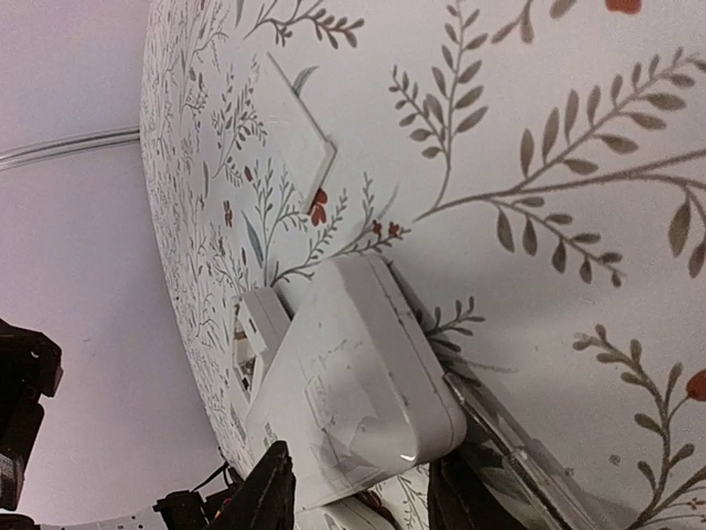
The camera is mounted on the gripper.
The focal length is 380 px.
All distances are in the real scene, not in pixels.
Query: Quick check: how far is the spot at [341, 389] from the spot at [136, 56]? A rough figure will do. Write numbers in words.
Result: Seven hundred sixteen millimetres.
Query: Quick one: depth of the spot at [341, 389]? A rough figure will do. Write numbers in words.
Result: Ninety millimetres.
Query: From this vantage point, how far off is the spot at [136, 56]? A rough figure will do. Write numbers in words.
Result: Five hundred thirty-two millimetres.
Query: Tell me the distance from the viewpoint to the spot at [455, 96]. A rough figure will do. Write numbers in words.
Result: Sixty-six millimetres.
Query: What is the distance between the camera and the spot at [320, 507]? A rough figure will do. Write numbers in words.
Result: One hundred thirty-eight millimetres.
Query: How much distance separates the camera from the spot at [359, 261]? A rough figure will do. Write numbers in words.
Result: Ninety millimetres.
